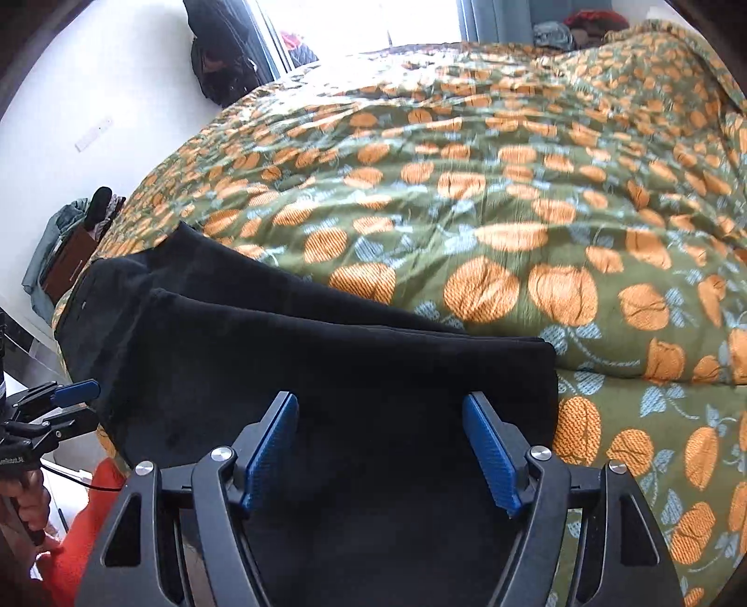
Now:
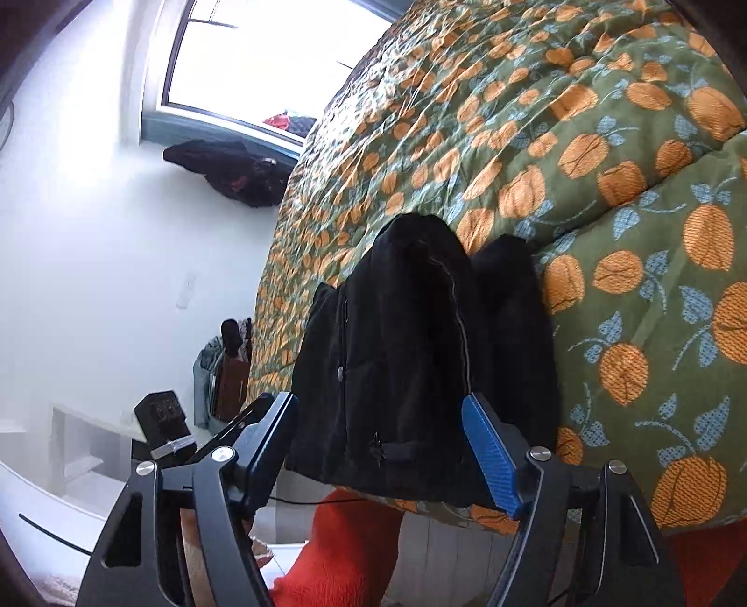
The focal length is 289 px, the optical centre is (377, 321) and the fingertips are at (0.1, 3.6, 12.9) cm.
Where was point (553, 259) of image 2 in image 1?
[572, 396]
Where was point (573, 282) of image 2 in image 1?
[587, 439]
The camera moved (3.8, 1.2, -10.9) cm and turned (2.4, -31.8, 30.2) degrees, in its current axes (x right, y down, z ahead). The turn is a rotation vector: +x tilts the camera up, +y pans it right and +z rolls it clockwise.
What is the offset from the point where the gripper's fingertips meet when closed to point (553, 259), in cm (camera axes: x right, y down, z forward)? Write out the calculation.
Same point in image 1: (572, 396)
Lens distortion: too large to triangulate
Depth by eye ≈ 15.3 cm
Right of the camera ≈ 11.0 cm
Down from the camera ≈ -3.8 cm
From the fingertips = (right, down, depth) − fingertips = (11.0, -3.8, 15.3) − (0.1, 3.6, 12.9) = (10.9, -7.4, 2.4) cm
If I closed now, would that point be between the fingertips? no
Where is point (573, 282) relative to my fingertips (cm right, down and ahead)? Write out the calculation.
Same point in image 1: (587, 439)
Lens distortion: too large to triangulate
Depth by eye ≈ 13.6 cm
Right of the camera ≈ 11.2 cm
Down from the camera ≈ -2.2 cm
From the fingertips = (right, down, depth) − fingertips = (11.2, -2.2, 13.6) − (0.1, 3.6, 12.9) = (11.1, -5.8, 0.7) cm
If I closed now, would that point be between the fingertips? no
